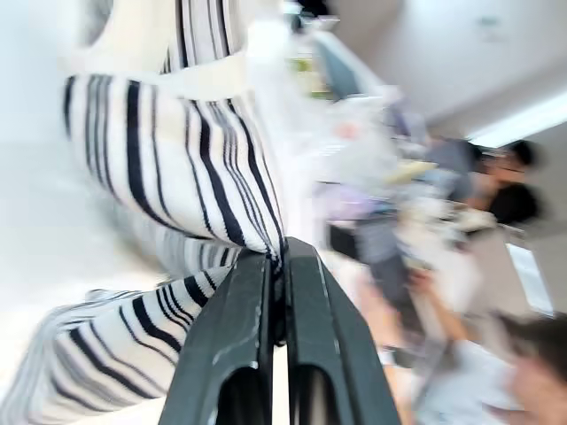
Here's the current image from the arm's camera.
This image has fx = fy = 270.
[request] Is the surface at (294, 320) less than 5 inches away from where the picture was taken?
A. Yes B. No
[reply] A. Yes
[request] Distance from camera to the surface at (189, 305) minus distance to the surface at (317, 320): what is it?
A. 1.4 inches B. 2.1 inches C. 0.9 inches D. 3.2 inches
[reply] A. 1.4 inches
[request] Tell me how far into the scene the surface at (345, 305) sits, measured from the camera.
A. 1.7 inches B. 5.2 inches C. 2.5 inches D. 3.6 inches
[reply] C. 2.5 inches
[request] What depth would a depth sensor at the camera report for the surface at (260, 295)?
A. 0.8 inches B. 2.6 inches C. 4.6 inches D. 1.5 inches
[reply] B. 2.6 inches
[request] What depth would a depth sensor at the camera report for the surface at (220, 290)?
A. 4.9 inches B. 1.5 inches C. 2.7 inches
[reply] C. 2.7 inches
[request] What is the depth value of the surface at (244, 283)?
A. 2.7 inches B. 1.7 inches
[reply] A. 2.7 inches
